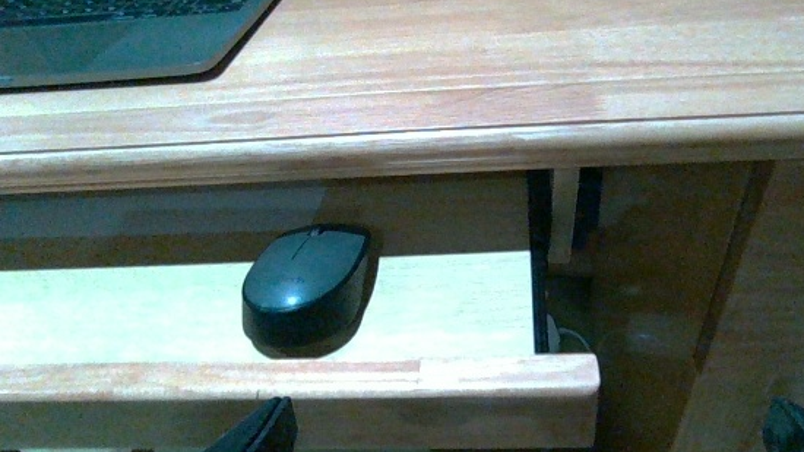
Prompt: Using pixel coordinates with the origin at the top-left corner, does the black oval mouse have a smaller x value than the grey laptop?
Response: no

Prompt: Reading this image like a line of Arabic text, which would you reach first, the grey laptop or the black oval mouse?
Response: the black oval mouse

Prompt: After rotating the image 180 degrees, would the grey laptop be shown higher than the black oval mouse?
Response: no

